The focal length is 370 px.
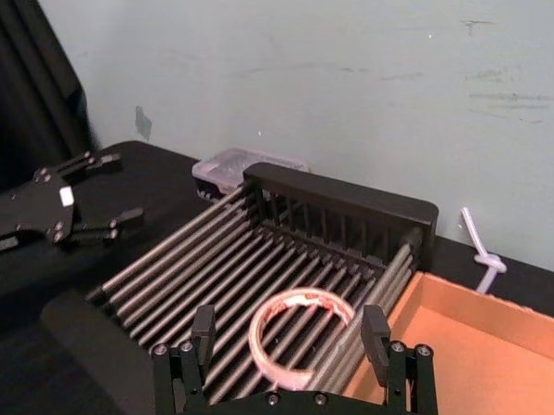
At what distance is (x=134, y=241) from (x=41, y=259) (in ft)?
0.420

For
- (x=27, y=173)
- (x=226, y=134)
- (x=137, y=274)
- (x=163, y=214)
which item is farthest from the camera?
(x=27, y=173)

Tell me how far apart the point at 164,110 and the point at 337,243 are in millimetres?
462

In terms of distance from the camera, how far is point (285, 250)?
416mm

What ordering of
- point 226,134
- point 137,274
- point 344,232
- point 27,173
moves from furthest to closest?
1. point 27,173
2. point 226,134
3. point 344,232
4. point 137,274

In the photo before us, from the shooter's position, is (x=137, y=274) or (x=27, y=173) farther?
(x=27, y=173)

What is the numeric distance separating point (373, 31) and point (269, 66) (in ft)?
0.496

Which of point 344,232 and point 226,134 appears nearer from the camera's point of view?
point 344,232

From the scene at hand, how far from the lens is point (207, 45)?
52.1 cm

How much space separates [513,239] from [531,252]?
20mm

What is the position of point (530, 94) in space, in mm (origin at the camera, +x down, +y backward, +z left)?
(-93, -297, -207)

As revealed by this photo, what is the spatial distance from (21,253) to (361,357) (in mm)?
490

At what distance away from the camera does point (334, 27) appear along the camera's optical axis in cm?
38.1

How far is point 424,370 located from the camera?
5.81 inches

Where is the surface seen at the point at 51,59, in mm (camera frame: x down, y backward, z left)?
(-343, -838, 522)

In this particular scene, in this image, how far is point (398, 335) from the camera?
0.982ft

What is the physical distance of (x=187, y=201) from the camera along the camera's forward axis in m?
0.561

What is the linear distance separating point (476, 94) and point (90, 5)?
69.0 cm

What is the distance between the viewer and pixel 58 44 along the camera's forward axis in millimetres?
839

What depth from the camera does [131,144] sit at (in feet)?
2.661

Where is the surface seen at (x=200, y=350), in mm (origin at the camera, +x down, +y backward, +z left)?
(61, -157, 33)

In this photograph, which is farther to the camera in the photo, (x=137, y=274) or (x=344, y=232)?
(x=344, y=232)

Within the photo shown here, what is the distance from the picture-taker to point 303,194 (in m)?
0.375
